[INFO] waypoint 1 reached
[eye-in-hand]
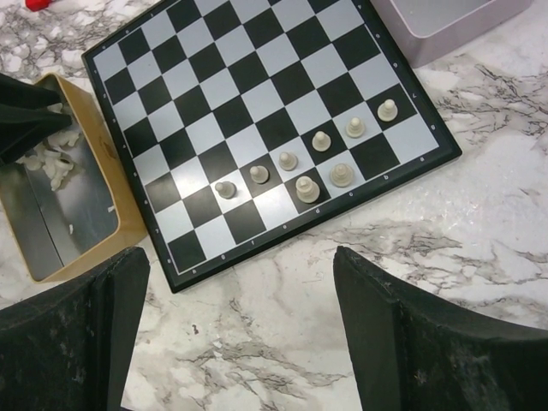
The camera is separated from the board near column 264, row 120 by 13.5 in.
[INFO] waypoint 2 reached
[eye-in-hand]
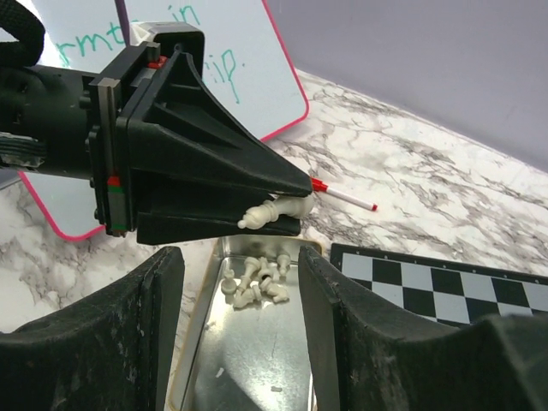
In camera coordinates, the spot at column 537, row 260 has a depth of 17.9 in.
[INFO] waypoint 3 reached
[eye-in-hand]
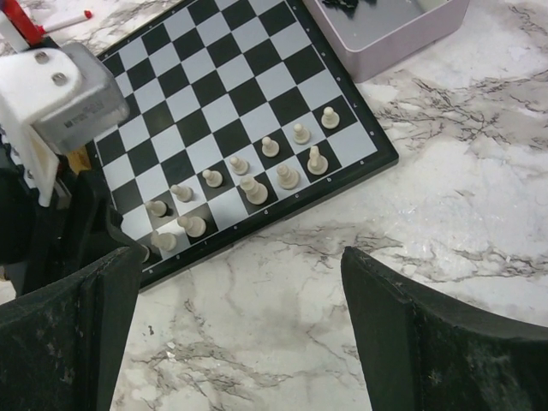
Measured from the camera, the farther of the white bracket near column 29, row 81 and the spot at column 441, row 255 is the spot at column 441, row 255.
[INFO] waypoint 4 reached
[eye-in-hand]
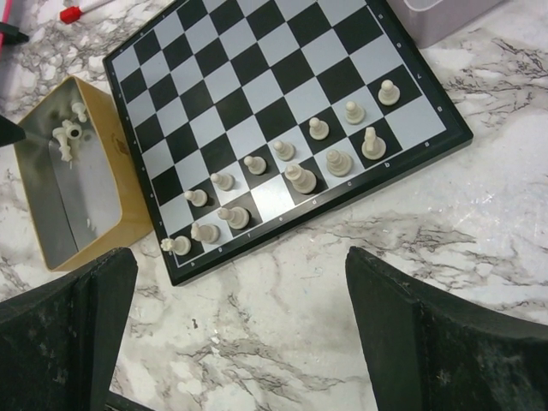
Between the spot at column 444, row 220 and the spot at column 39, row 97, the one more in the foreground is the spot at column 444, row 220.
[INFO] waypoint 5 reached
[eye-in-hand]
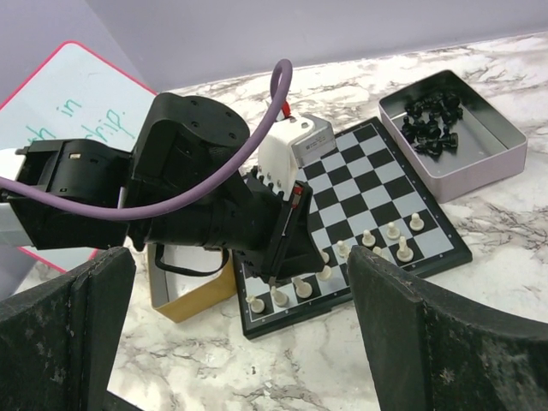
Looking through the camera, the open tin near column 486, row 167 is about 17.8 in away.
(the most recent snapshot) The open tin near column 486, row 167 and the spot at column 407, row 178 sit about 3.7 in from each other.
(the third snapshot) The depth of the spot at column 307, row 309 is 12.9 in.
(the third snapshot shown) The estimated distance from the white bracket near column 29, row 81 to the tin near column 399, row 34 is 11.1 in.
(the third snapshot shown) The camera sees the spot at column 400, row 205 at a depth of 13.0 in.
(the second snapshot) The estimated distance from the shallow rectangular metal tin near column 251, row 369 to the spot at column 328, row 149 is 14.4 in.
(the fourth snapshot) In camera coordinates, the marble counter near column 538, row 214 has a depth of 10.5 in.
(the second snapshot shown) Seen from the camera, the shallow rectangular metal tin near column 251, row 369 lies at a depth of 13.8 in.
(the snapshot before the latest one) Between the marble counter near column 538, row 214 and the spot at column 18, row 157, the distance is 19.9 in.
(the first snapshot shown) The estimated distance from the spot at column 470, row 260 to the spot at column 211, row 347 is 9.4 in.
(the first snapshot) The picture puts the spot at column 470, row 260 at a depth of 12.2 in.
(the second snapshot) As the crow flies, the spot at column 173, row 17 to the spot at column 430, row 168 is 16.9 in.
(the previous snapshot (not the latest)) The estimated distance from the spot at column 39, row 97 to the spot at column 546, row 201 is 22.4 in.
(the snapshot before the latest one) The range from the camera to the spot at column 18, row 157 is 16.2 in.
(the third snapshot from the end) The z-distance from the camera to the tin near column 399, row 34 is 12.5 in.
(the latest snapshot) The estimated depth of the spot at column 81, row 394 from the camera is 4.0 in.
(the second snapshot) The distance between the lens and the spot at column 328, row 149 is 23.7 in.
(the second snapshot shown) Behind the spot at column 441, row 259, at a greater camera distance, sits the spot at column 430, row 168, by 5.6 in.
